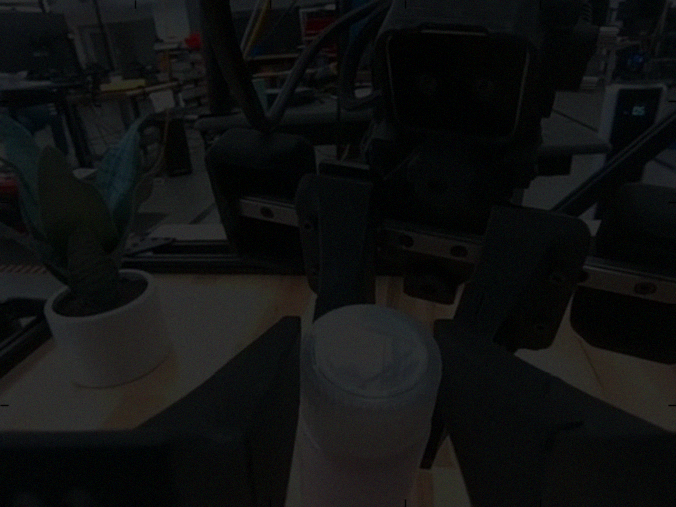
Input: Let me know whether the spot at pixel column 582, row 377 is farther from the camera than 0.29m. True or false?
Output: True.
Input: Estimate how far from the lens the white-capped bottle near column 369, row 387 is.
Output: The white-capped bottle near column 369, row 387 sits about 0.095m away.
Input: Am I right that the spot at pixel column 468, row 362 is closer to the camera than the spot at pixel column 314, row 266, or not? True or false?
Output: True.
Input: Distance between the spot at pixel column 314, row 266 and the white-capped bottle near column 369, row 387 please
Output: It's about 0.077m.
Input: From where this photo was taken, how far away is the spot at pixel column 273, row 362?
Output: It's 0.080m away.
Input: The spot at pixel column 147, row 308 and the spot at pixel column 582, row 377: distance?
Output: That's roughly 0.381m.
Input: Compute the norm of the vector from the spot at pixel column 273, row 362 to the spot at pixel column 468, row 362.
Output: Estimated: 0.035m.
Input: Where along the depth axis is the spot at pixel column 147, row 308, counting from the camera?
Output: Roughly 0.412m from the viewpoint.
